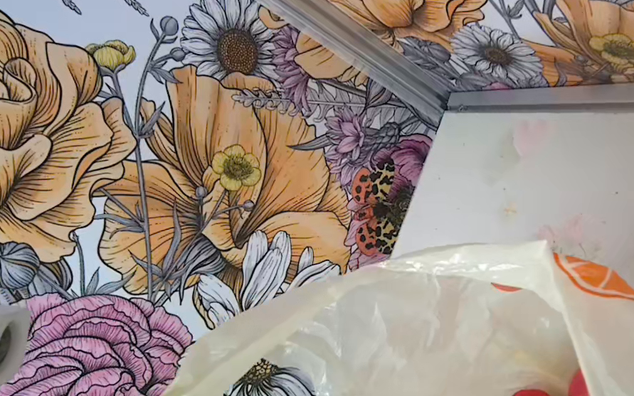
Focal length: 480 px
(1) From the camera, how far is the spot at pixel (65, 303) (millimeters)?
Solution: 639 millimeters
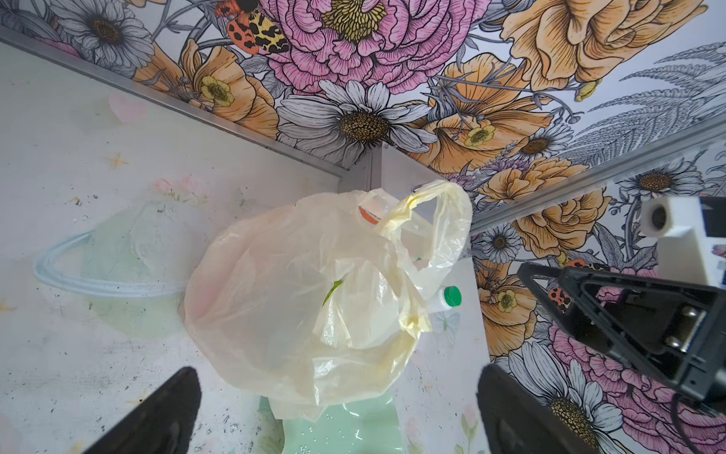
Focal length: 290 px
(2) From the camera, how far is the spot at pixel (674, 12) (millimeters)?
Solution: 440 millimeters
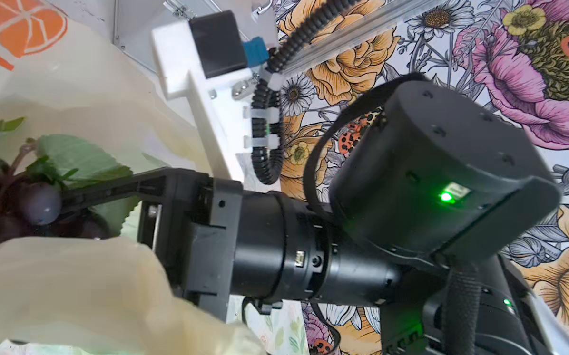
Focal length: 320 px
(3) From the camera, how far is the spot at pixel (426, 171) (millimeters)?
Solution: 133 millimeters
